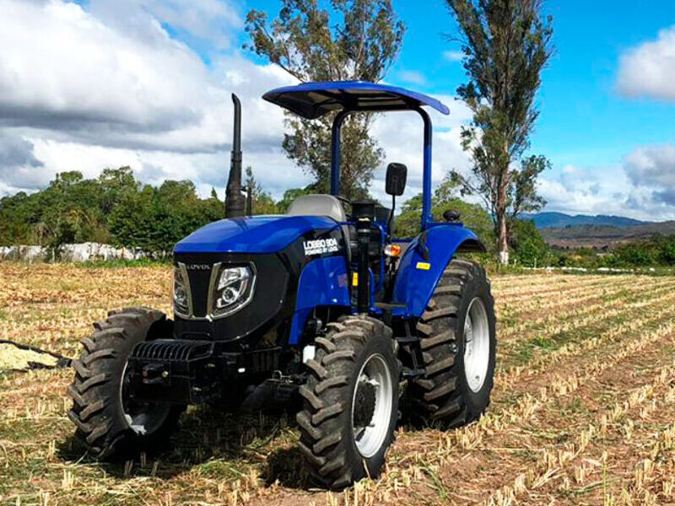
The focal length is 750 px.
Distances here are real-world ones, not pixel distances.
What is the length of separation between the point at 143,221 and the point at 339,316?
39.9m

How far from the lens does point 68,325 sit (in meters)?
12.1

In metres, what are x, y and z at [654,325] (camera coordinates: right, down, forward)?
(5.51, 1.27, 12.99)

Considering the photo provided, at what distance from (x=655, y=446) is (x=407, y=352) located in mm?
1915

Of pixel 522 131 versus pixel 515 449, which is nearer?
pixel 515 449

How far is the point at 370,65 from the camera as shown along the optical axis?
94.7ft

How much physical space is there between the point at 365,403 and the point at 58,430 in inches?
102

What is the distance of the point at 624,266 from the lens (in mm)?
40562

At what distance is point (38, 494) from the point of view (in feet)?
14.3

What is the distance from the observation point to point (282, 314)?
15.3 ft

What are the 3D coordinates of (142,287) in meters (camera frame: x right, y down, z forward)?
(-5.23, 0.92, 20.03)

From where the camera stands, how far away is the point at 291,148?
28469 millimetres

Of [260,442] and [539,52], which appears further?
[539,52]

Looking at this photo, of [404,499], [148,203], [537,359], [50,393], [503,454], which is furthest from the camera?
[148,203]

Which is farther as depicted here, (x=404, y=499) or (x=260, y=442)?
(x=260, y=442)

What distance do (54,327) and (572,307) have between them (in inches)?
410

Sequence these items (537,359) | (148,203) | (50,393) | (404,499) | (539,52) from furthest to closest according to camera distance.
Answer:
(148,203) → (539,52) → (537,359) → (50,393) → (404,499)

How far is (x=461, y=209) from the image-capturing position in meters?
54.4

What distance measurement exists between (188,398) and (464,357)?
2.55m

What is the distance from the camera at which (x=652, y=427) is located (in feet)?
20.0

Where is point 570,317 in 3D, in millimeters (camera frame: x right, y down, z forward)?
(4376, 1211, 14023)

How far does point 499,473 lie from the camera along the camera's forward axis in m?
4.89

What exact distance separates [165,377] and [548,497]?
237cm
